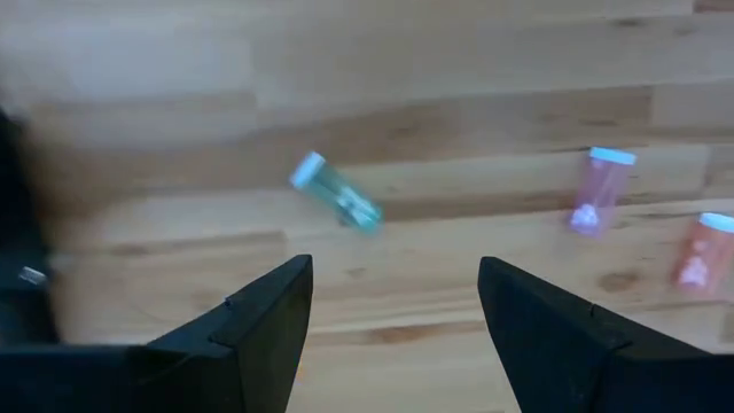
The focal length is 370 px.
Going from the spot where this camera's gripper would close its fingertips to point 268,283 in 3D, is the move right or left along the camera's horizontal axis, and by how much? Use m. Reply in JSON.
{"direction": "left", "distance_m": 0.033}

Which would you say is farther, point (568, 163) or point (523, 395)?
point (568, 163)

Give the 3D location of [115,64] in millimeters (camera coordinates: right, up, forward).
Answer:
(-167, 95, 241)

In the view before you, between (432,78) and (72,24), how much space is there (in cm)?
23.4

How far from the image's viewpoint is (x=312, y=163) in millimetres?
262

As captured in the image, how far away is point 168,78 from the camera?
9.64 inches

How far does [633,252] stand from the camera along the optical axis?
0.296 m

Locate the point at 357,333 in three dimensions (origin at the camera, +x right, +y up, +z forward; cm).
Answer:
(-1.0, -10.1, 30.3)

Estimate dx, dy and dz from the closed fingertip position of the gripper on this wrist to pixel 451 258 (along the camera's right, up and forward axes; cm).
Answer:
(5.4, -1.9, 18.0)

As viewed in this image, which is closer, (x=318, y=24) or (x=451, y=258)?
(x=318, y=24)

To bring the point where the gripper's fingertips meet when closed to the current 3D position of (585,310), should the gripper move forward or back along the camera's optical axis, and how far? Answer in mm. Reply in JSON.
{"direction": "back", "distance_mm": 37}

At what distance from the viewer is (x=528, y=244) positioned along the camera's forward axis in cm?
28.9

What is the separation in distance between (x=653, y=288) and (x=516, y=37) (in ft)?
0.769

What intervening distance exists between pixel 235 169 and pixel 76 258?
0.466 ft

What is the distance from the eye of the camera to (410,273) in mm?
291

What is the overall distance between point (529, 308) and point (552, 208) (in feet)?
0.750

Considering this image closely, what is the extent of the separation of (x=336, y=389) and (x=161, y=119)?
253 mm

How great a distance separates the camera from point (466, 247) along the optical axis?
287 millimetres

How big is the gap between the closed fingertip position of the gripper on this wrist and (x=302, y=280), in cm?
3.3

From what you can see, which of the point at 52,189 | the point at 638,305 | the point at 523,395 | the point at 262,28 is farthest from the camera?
the point at 638,305

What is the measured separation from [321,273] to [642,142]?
0.851 feet

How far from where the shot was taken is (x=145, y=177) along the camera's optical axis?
0.262 meters

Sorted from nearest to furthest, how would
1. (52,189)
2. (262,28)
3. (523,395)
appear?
1. (523,395)
2. (262,28)
3. (52,189)

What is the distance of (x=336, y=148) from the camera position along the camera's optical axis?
0.862 ft

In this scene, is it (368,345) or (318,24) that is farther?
(368,345)

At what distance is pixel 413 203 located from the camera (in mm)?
276

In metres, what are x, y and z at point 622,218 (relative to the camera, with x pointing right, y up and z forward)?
(0.197, -0.007, 0.287)
